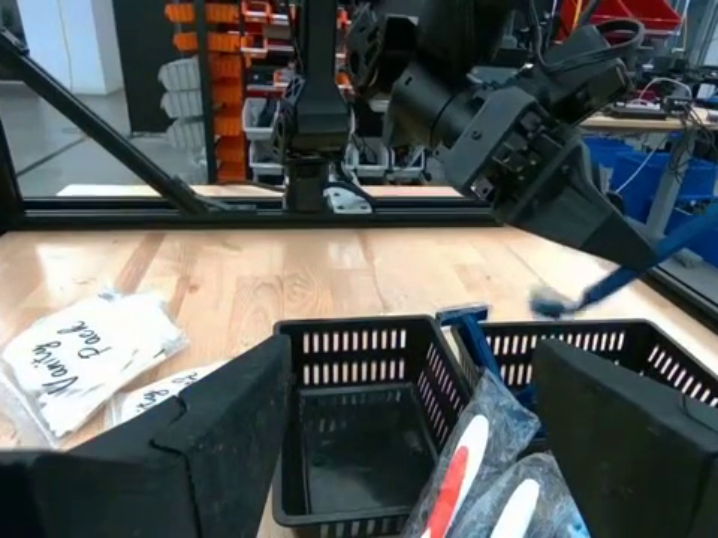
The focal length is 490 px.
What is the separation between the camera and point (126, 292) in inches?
18.33

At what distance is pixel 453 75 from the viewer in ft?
1.051

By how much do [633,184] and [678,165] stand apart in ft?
1.222

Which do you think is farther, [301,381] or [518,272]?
[518,272]

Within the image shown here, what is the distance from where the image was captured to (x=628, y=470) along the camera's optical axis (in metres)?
0.072

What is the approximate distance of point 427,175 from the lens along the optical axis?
236.6 cm

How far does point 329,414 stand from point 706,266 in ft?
10.072

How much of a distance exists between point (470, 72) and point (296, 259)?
0.294 meters

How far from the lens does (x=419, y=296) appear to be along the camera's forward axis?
1.592ft

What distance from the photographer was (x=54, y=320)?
0.379 metres

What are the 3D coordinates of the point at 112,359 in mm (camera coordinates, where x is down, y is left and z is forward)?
(69, 187, 368)

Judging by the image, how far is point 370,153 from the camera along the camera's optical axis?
229.4 centimetres

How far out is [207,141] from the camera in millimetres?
2616

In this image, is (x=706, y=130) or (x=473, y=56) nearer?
(x=473, y=56)

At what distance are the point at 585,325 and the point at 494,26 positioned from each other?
0.695 feet

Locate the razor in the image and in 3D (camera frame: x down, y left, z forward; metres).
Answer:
(628, 275), at (0.004, -0.152, 0.269)

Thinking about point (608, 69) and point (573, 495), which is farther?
point (608, 69)

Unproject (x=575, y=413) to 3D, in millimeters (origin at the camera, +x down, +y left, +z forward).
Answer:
(26, -39, 86)
